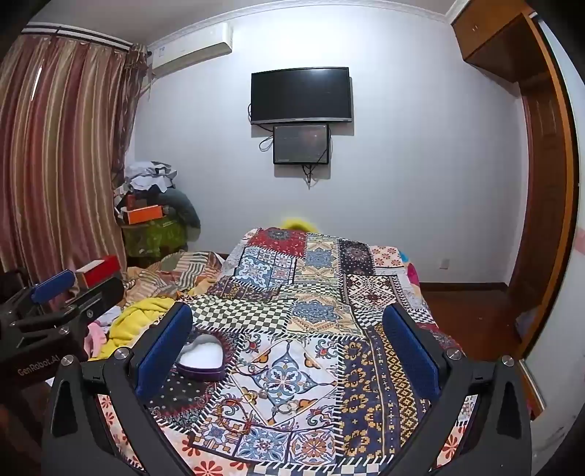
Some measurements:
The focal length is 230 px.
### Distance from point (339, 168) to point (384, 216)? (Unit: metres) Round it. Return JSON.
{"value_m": 0.5}

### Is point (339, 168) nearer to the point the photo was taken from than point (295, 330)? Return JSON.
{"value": false}

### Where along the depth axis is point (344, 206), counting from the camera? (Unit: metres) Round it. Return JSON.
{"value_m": 1.6}

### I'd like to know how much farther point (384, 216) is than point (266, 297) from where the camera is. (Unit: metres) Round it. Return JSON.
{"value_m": 0.9}

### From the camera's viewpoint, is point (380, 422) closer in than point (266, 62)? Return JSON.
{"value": true}

